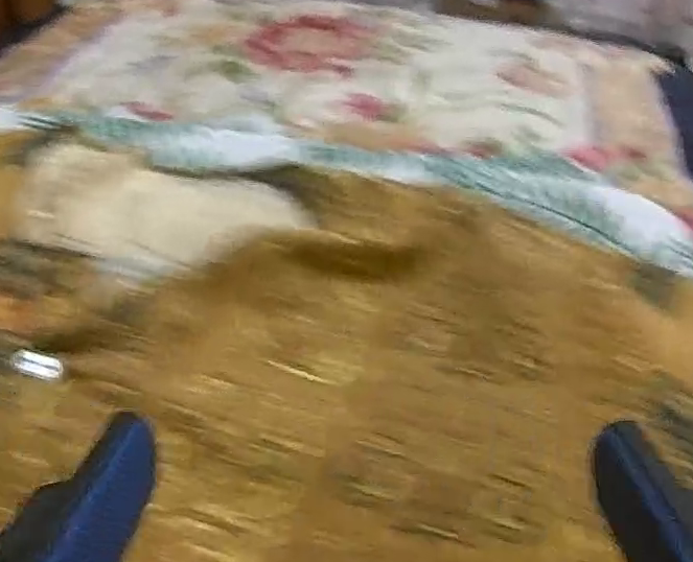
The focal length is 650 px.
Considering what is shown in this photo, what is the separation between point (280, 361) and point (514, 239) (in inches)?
4.69

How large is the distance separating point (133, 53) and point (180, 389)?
1129 millimetres

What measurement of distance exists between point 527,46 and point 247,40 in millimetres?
594

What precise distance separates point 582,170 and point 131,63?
2.790 feet

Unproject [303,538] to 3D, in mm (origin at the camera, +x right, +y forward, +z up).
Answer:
(-14, 192, -81)

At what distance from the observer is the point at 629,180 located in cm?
87.8

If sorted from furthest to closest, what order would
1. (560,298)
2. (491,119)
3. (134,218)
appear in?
(491,119) → (134,218) → (560,298)

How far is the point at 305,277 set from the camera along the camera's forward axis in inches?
10.83

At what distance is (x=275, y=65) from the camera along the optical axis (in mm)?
1156

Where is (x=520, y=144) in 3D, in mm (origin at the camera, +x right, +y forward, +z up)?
(264, 945, 207)

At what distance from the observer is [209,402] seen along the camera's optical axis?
227mm

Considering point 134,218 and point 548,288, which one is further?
point 134,218

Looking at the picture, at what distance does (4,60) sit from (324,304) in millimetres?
1142

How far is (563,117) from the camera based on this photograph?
1.02m

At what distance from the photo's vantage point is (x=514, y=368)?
244mm

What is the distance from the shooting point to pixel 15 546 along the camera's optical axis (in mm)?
71

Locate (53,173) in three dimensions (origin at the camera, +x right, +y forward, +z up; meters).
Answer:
(-0.170, 0.343, 0.060)

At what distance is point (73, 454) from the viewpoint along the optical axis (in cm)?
20.2

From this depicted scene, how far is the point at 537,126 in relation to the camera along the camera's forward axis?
993mm

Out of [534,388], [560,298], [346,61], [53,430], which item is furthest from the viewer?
[346,61]

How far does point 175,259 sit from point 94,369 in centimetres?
6.8

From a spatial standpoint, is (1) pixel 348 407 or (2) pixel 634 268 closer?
(1) pixel 348 407

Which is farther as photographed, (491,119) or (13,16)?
(13,16)
